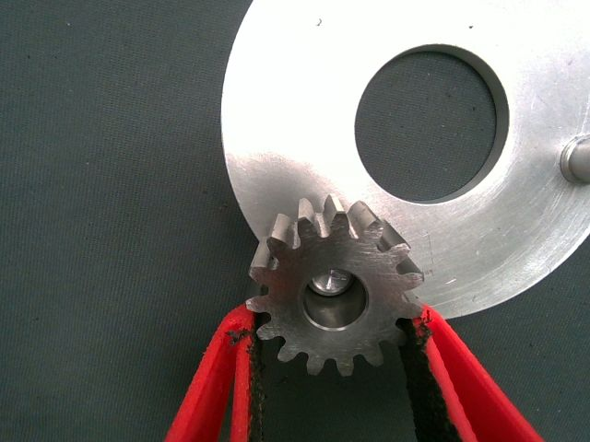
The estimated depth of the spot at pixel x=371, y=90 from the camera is 11.9 cm.
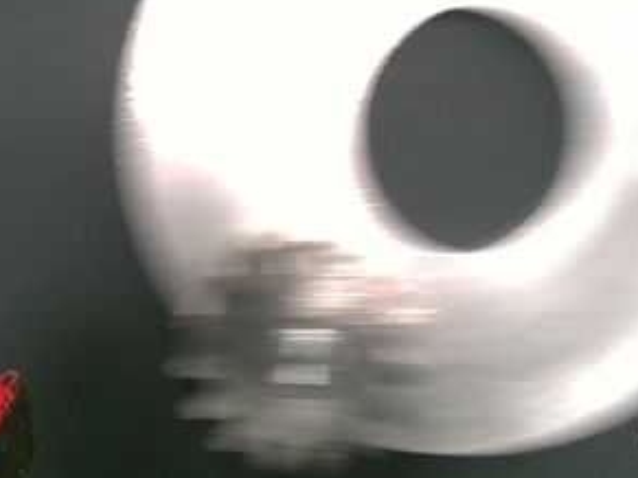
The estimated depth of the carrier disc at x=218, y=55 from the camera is 16.3 cm.
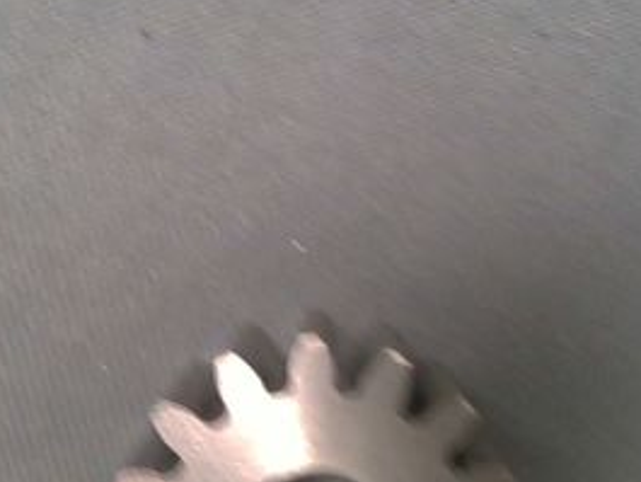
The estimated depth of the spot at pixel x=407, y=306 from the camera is 11.7 cm.
